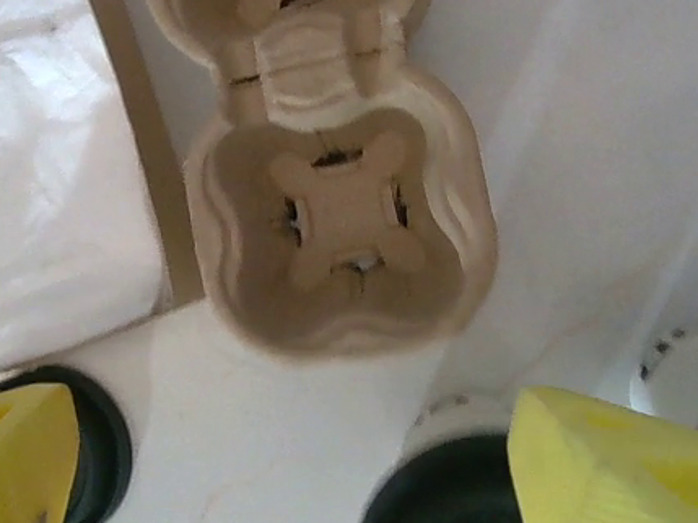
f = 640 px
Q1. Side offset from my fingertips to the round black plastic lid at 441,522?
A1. 4.2 centimeters right

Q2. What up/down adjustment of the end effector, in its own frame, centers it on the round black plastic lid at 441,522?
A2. 9.0 centimeters down

